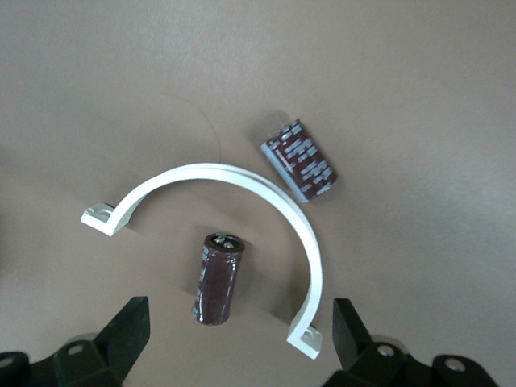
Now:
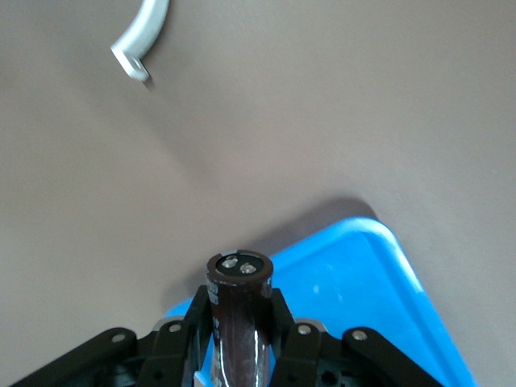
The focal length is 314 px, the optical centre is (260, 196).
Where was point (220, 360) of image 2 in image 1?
moved
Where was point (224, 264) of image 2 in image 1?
moved
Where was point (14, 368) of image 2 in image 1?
out of view
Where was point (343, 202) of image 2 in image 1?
out of view
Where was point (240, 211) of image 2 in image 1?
out of view
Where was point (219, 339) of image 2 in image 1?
moved
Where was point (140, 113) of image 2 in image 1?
[320, 367]
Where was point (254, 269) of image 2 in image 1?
moved
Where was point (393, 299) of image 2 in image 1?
out of view
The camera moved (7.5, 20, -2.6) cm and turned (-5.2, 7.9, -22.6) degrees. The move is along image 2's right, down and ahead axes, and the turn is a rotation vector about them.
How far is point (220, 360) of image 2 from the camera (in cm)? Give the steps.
Match in image 1: it moved, so can't triangulate
Estimated depth ~ 13.6 cm
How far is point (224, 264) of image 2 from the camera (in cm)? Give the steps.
Match in image 1: it moved, so can't triangulate
Estimated depth ~ 13.6 cm
